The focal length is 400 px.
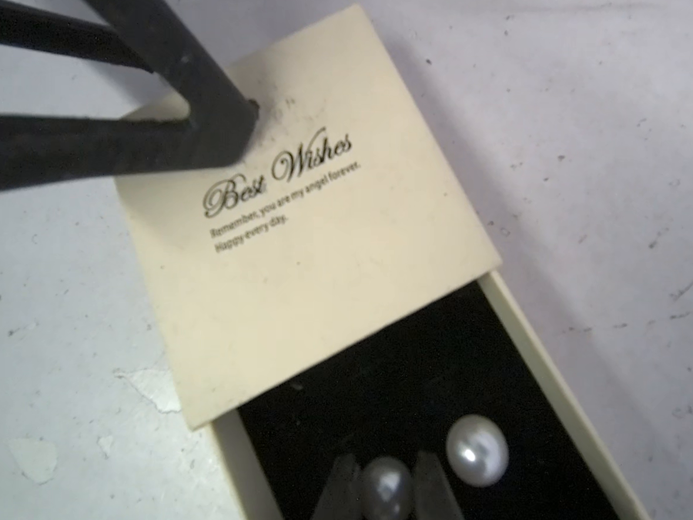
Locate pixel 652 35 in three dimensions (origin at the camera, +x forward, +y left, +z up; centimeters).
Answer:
(13.4, -11.2, 7.6)

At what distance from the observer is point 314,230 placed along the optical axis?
101 mm

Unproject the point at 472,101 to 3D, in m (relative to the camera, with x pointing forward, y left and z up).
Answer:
(0.137, -0.046, 0.053)

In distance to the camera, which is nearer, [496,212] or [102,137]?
[102,137]

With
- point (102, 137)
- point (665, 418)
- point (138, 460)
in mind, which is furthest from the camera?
point (138, 460)

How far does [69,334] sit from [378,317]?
109mm

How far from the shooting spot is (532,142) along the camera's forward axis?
0.430ft

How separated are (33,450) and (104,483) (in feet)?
0.085

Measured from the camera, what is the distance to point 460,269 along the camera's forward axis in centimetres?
9.4

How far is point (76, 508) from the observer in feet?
0.417

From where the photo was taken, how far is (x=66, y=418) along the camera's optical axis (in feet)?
0.438

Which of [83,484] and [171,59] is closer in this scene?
[171,59]

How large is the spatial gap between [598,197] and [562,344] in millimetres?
47

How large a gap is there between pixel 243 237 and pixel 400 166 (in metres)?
0.043

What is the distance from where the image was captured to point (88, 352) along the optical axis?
0.137 meters

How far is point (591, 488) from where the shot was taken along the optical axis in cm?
10.0

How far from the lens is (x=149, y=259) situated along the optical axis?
0.105 meters

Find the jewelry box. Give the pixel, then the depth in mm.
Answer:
(308, 249), 100 mm
